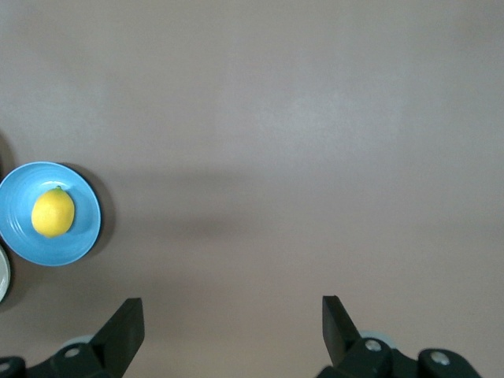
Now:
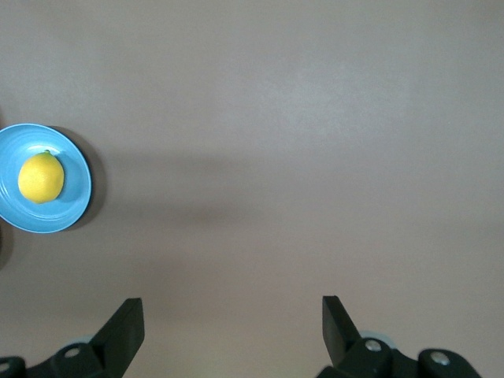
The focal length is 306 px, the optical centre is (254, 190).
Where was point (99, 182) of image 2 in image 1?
[108, 212]
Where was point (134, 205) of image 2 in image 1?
[143, 232]
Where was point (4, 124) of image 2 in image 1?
[17, 164]
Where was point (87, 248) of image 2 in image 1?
[100, 278]
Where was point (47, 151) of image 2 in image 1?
[58, 187]
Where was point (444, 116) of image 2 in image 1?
[436, 124]
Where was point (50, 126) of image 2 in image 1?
[60, 163]
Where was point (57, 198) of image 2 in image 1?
[68, 231]
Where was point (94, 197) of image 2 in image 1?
[104, 227]
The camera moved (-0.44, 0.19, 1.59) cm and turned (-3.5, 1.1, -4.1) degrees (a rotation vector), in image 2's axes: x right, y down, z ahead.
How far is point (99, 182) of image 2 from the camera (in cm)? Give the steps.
Match in image 1: (108, 212)
Lens distortion: small
With the camera's turn undone = (108, 212) rotated by (3.5, -1.1, 4.1) degrees = (100, 183)
Disparity in x = 100 - 99 = 1 px, too small to triangulate
Depth: about 56.4 cm
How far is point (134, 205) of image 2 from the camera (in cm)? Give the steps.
Match in image 1: (143, 232)
Lens distortion: small
With the camera's turn undone = (143, 232) rotated by (3.5, -1.1, 4.1) degrees = (135, 205)
Disparity in x = 135 - 134 = 1 px, too small to triangulate
Depth: about 57.0 cm
